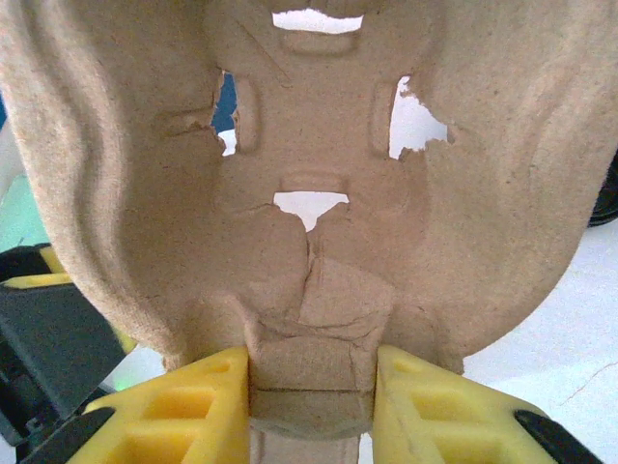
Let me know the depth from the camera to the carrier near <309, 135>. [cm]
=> 10.4cm
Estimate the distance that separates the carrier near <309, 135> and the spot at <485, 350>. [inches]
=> 15.8in
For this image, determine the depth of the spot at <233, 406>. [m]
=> 0.065m
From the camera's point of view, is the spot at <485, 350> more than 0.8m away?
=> nope
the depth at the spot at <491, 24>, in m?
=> 0.073m
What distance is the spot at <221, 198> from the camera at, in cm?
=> 10.6cm
